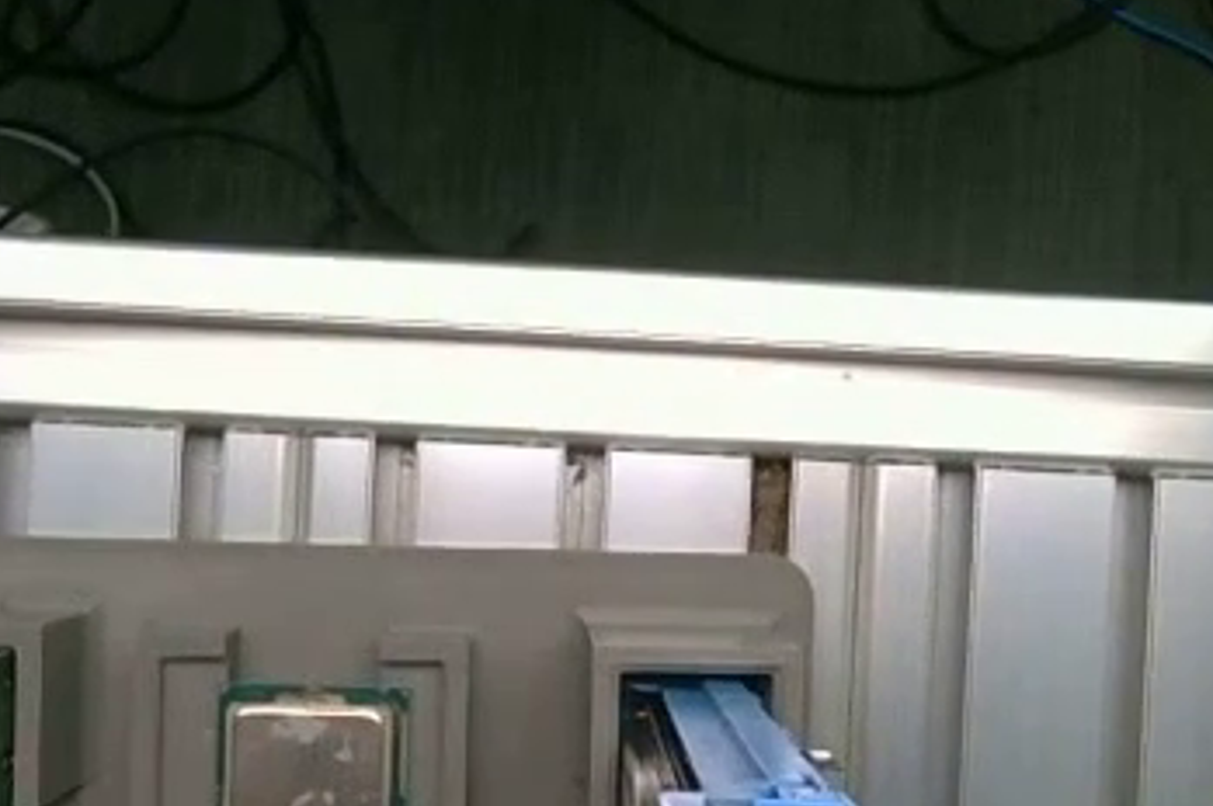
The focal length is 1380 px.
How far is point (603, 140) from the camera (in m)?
1.094
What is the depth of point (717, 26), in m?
1.101
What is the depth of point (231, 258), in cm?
28.4
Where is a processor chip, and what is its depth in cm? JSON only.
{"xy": [307, 755], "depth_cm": 26.6}
